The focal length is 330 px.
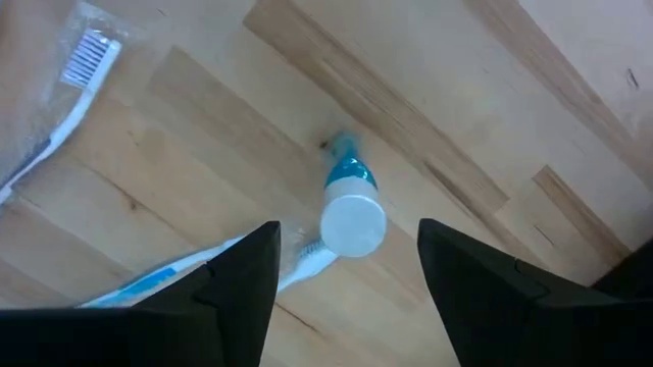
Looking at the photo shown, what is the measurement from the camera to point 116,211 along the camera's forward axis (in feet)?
0.70

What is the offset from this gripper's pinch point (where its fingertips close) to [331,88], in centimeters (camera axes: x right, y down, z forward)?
(-0.7, -7.3, 8.7)

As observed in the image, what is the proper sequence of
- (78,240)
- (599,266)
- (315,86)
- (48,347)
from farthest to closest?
(599,266)
(78,240)
(315,86)
(48,347)

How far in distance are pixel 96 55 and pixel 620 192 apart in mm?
350

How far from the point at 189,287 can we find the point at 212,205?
0.16m

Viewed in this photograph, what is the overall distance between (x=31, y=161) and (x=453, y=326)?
0.24 m

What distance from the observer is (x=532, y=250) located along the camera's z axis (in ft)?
0.82

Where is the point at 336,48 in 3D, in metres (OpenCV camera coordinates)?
(0.007, -0.075, 0.188)

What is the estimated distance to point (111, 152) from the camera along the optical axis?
7.90 inches

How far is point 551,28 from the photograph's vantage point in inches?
7.57

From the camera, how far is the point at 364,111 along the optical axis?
0.665 feet

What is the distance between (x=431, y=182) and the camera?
224mm

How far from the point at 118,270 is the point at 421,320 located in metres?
0.23

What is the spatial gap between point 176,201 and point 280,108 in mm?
92

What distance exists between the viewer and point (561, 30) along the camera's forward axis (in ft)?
0.63

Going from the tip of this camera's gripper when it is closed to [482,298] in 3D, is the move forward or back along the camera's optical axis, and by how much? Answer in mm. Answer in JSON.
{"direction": "back", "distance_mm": 37}

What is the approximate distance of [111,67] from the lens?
0.600ft

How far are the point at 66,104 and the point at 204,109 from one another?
0.252 ft

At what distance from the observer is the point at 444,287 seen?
8.9 centimetres

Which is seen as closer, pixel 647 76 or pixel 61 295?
pixel 647 76

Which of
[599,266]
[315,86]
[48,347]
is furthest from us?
[599,266]

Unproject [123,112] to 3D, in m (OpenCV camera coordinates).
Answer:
(-0.117, -0.040, 0.193)

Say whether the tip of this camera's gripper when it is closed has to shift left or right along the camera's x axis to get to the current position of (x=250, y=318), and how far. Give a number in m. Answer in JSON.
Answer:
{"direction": "left", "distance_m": 0.027}

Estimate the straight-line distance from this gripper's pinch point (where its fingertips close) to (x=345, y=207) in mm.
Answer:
20

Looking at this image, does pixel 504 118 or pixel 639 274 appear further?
pixel 639 274

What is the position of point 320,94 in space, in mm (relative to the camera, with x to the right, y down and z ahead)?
(-2, -51, 197)

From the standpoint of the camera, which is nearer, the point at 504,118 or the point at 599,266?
the point at 504,118
